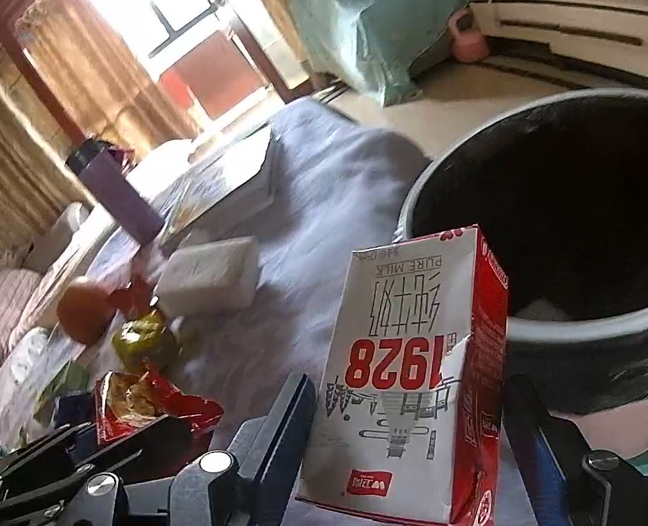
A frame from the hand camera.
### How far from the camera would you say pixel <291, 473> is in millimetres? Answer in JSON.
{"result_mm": 88}

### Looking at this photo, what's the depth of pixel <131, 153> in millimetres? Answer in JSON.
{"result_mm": 3199}

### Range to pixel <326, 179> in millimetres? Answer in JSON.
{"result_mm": 367}

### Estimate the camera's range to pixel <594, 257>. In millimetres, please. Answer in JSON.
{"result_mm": 239}

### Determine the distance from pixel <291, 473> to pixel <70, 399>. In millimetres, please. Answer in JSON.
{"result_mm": 293}

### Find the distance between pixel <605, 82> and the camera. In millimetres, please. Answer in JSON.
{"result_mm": 994}

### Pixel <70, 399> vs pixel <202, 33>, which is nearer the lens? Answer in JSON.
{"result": "pixel <70, 399>"}

